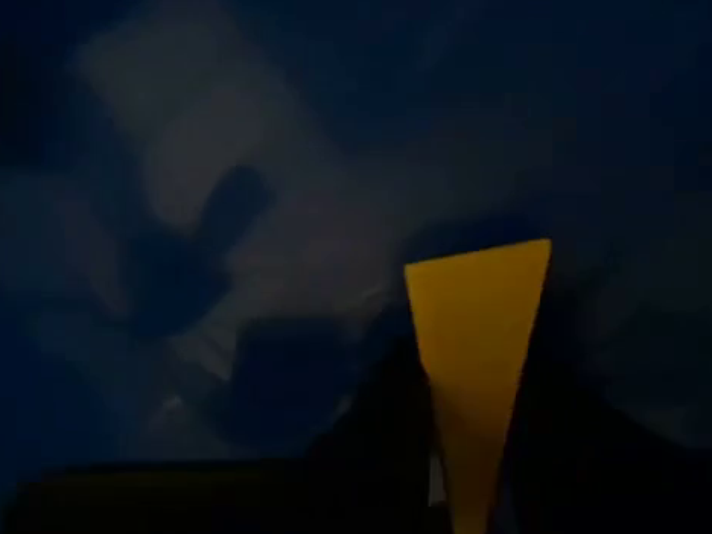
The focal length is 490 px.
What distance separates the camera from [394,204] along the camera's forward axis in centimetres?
11.9

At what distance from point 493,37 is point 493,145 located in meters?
0.025

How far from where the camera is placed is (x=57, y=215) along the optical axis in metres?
0.139

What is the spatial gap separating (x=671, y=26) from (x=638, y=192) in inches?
1.50

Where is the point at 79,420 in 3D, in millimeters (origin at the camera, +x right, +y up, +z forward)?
(-71, -40, 136)

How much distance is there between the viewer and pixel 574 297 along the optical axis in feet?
0.360

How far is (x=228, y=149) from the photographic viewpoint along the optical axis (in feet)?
0.421

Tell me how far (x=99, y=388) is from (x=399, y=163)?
0.096m

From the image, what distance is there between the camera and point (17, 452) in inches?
5.53

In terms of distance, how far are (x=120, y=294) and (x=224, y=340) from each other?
30 mm

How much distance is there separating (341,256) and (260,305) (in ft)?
0.078

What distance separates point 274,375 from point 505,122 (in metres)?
0.083

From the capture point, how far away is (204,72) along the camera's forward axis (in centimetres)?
13.0

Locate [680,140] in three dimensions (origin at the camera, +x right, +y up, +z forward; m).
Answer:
(0.073, 0.029, 0.104)

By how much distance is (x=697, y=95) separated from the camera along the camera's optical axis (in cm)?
10.3

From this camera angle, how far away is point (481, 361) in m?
0.091

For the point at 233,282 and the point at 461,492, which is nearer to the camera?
the point at 461,492

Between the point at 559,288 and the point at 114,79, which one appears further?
the point at 114,79

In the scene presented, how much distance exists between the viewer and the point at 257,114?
0.127 meters

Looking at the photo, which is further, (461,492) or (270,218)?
(270,218)

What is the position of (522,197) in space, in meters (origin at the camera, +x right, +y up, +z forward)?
(0.039, 0.016, 0.112)
